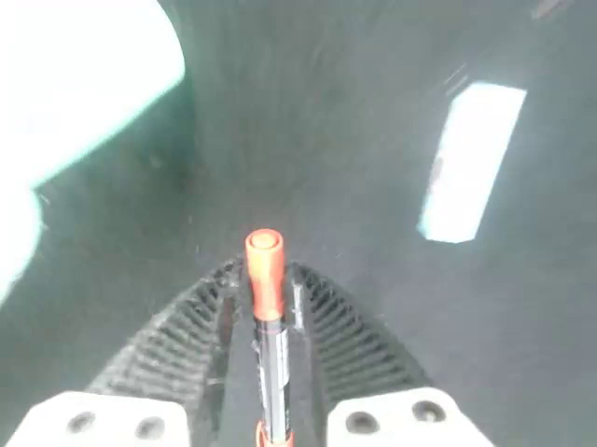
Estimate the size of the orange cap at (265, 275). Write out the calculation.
True size: about 2.9 cm
Edge pixels: (263, 229), (268, 320)
Size in pixels = sqrt((268 - 263)^2 + (320 - 229)^2) = 91 px
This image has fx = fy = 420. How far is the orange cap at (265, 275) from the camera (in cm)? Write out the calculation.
Depth = focal length * true size / size in pixels = 420 * 2.9 / 91 = 13.4 cm
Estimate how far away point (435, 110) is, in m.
0.185
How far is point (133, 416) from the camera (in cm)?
7.4
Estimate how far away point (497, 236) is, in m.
0.204
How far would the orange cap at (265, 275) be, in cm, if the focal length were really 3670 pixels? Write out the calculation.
Depth = focal length * true size / size in pixels = 3670 * 2.9 / 91 = 117.0 cm
